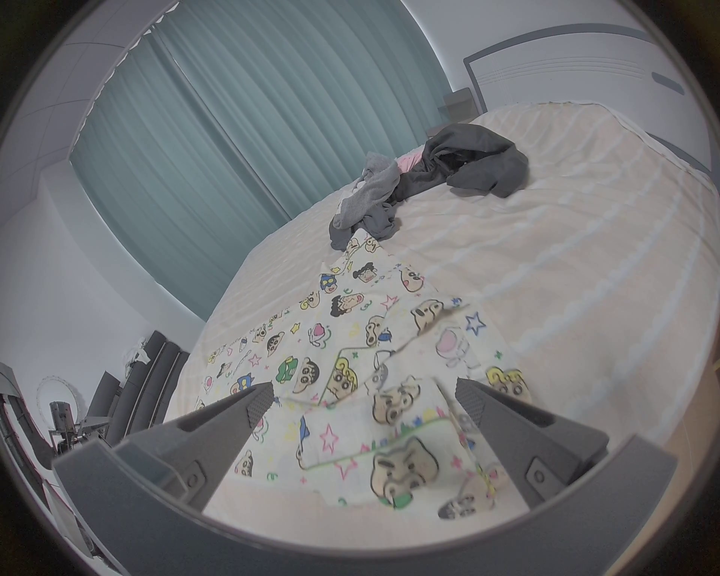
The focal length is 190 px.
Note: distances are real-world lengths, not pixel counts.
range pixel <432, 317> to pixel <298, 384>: 19.6 centimeters
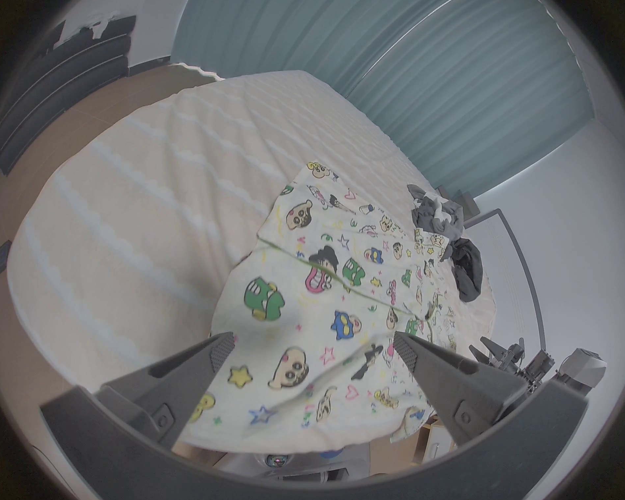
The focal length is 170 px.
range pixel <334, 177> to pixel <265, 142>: 15.5 centimeters
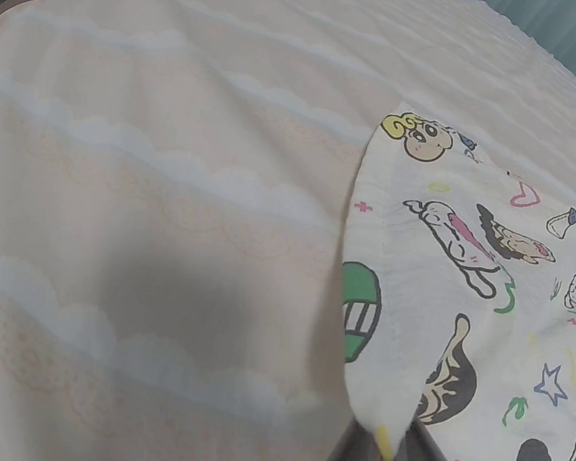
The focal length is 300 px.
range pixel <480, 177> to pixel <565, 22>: 141.6 centimeters
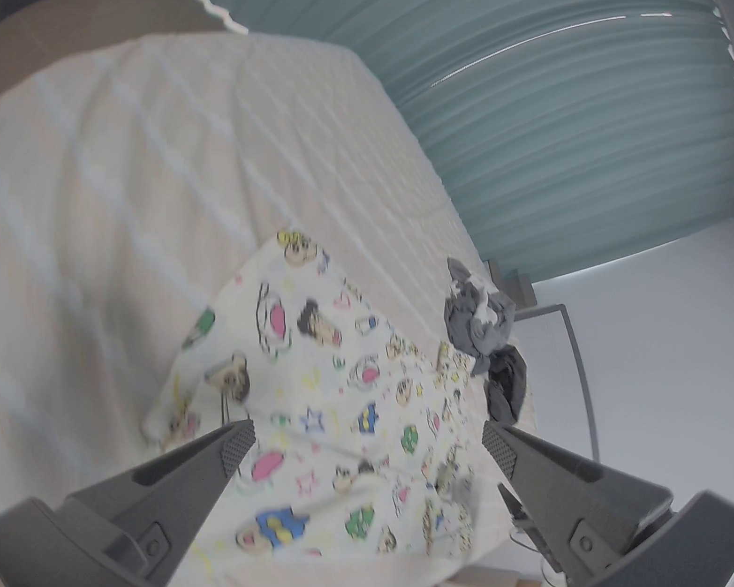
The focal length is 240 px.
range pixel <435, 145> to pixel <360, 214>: 112.9 centimeters
